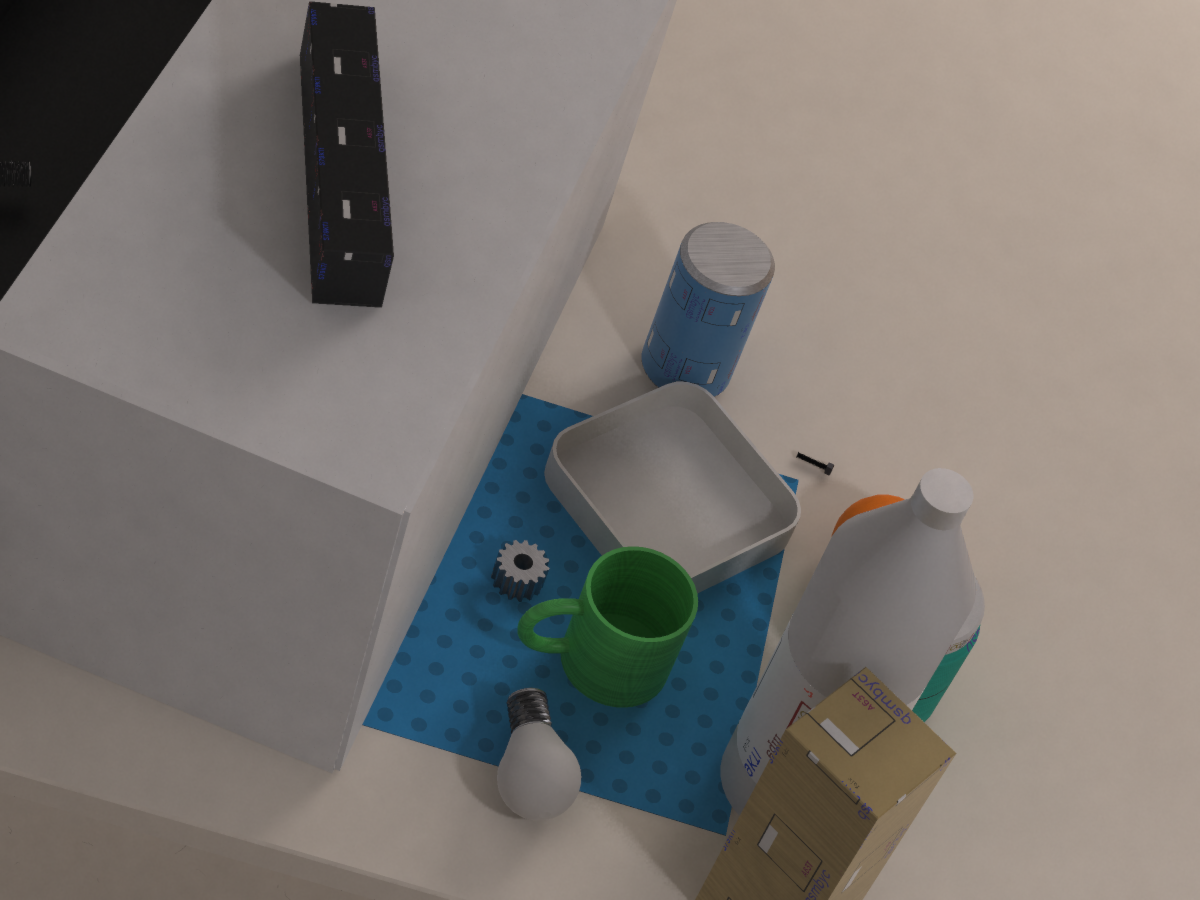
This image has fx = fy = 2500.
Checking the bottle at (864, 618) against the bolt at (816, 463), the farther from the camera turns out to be the bolt.
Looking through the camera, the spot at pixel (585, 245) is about 175 centimetres away.
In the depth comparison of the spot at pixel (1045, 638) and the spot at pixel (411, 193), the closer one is the spot at pixel (411, 193).
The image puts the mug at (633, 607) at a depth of 162 centimetres.
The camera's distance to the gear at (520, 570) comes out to 161 centimetres.
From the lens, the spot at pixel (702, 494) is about 171 centimetres away.
